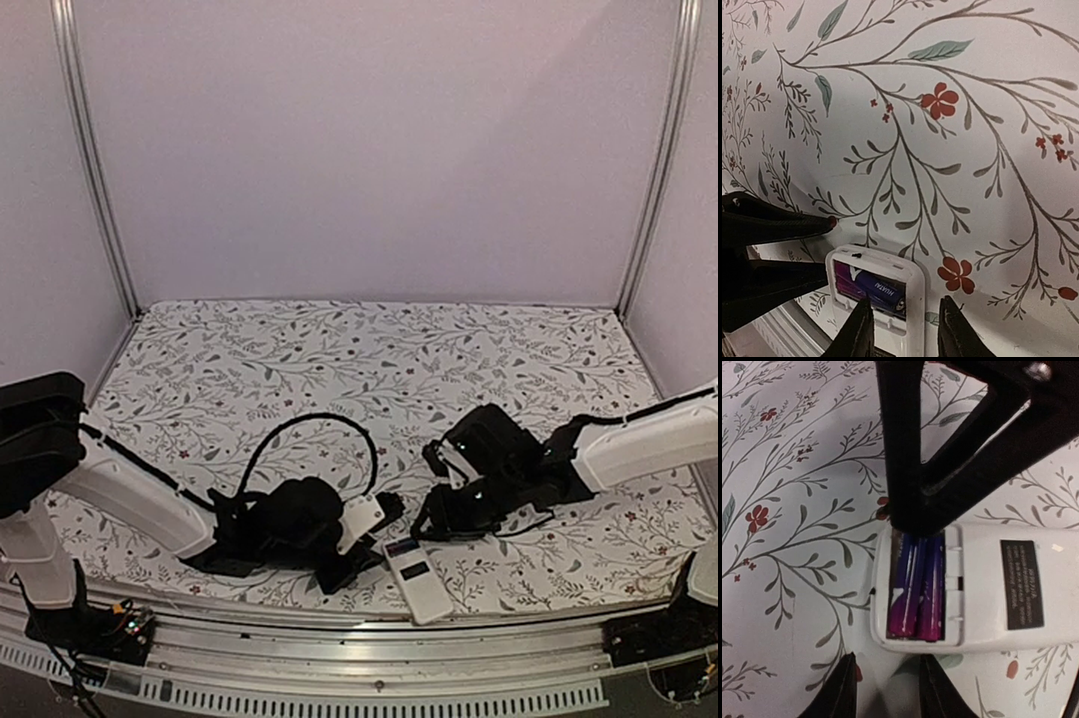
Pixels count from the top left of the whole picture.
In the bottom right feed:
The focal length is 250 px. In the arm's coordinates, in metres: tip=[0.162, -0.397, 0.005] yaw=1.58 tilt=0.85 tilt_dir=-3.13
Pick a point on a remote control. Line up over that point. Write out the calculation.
Remote control: pixel (1076, 584)
Spot straight below the gripper: (888, 663)
Offset right in the picture ~ 0.082 m
Offset up in the picture ~ 0.026 m
Picture right, in the arm's axes = (cos(yaw), sin(yaw)) = (cos(1.58), sin(1.58)) = (-0.009, 1.000)
Picture up, in the arm's axes = (-sin(yaw), cos(yaw)) = (-1.000, -0.009)
Move = offset right * picture right + offset up * picture up = 0.082 * (-0.009, 1.000) + 0.026 * (-1.000, -0.009) = (-0.027, 0.082) m
Goal = tip + move = (0.162, -0.397) + (-0.027, 0.082) = (0.135, -0.315) m
Distance to move = sqrt((-0.027)**2 + 0.082**2) = 0.086 m
Lined up before the move (within 0.02 m)? 0.086 >= 0.02, so no
